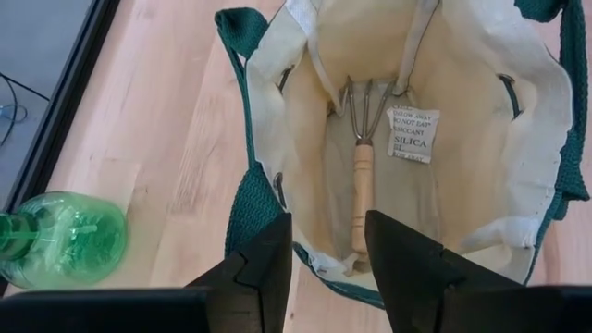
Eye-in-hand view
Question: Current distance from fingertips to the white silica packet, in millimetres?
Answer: approx. 177mm

